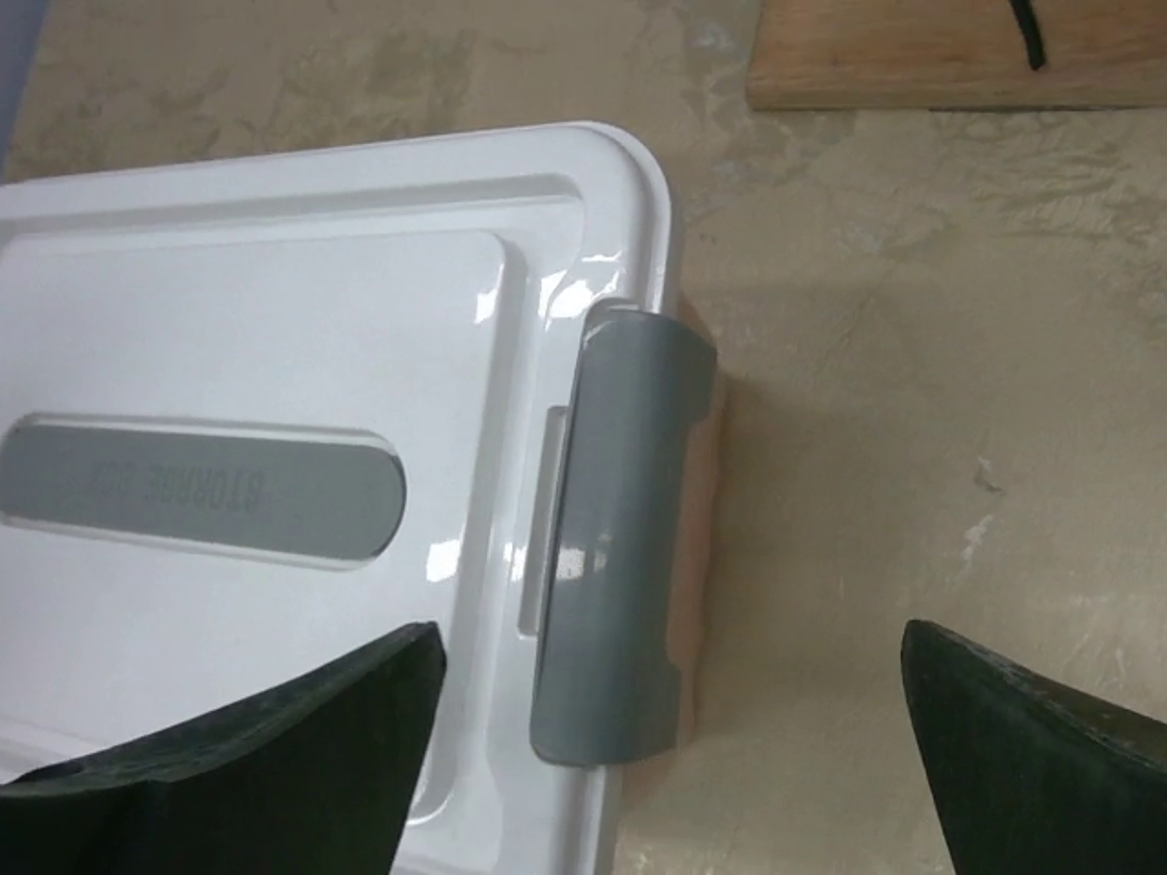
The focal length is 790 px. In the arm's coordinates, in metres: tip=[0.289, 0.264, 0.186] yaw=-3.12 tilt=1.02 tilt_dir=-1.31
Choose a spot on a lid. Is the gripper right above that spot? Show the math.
Lid: pixel (265, 345)
Where the gripper would land: (834, 638)
Gap right in the picture ≈ -0.131 m
Gap up in the picture ≈ 0.083 m
Picture right, in the arm's axes = (cos(yaw), sin(yaw)) = (cos(-3.12), sin(-3.12)) = (-1.000, -0.022)
Picture up, in the arm's axes = (-sin(yaw), cos(yaw)) = (0.022, -1.000)
Move = gap right × picture right + gap up × picture up = -0.131 × (-1.000, -0.022) + 0.083 × (0.022, -1.000) = (0.133, -0.080) m
New position = tip + move = (0.289, 0.264) + (0.133, -0.080) = (0.422, 0.184) m
Length of the move = √(0.133² + (-0.080)²) = 0.155 m
Lined up (within 0.02 m)? 0.155 ≥ 0.02, so no
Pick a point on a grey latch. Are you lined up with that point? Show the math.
Grey latch: pixel (609, 679)
Where the gripper would land: (834, 638)
Gap right in the picture ≈ -0.023 m
Gap up in the picture ≈ -0.009 m
Picture right, in the arm's axes = (cos(yaw), sin(yaw)) = (cos(-3.12), sin(-3.12)) = (-1.000, -0.022)
Picture up, in the arm's axes = (-sin(yaw), cos(yaw)) = (0.022, -1.000)
Move = gap right × picture right + gap up × picture up = -0.023 × (-1.000, -0.022) + (-0.009) × (0.022, -1.000) = (0.023, 0.010) m
New position = tip + move = (0.289, 0.264) + (0.023, 0.010) = (0.312, 0.274) m
Length of the move = √(0.023² + 0.010²) = 0.025 m
Lined up (within 0.02 m)? 0.025 ≥ 0.02, so no
